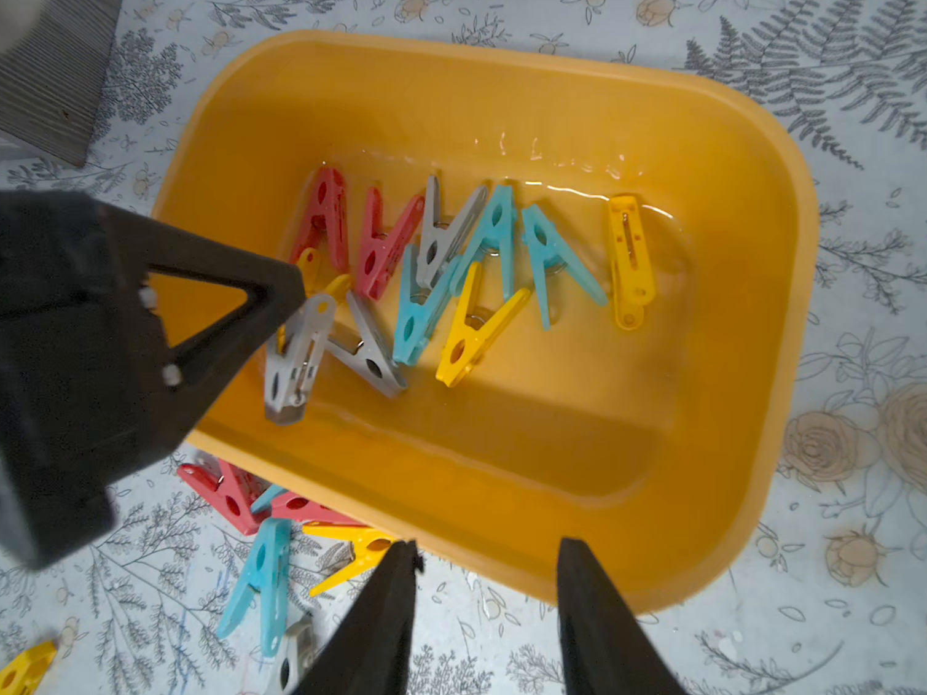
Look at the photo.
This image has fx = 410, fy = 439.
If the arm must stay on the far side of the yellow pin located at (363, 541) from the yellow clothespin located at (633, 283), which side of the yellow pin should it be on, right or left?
left

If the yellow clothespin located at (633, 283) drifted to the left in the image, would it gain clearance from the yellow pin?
no

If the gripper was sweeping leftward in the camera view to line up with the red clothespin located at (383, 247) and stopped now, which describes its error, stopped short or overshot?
stopped short

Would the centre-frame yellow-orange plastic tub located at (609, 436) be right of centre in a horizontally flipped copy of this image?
no

